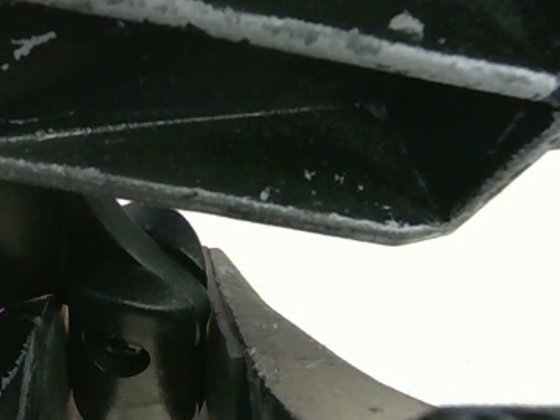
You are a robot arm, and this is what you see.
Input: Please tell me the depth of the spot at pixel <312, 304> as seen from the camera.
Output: 31.0 centimetres.
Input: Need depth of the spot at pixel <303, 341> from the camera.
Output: 10.1 centimetres.
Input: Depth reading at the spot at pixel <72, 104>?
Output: 6.6 centimetres.
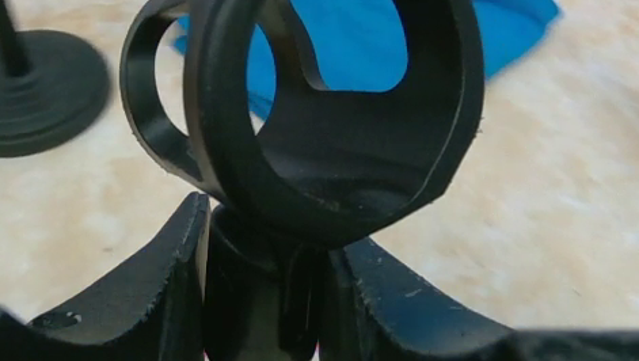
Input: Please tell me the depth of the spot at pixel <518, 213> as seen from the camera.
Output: 34.6 centimetres.
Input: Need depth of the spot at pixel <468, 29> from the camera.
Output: 7.6 centimetres.
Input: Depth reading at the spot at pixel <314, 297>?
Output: 10.9 centimetres.
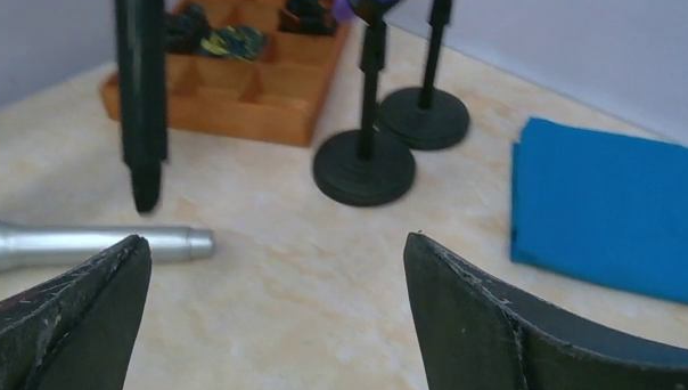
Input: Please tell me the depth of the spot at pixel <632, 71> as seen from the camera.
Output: 62.5 centimetres.
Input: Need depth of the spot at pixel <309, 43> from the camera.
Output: 65.9 centimetres.
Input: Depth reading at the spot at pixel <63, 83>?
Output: 64.1 centimetres.
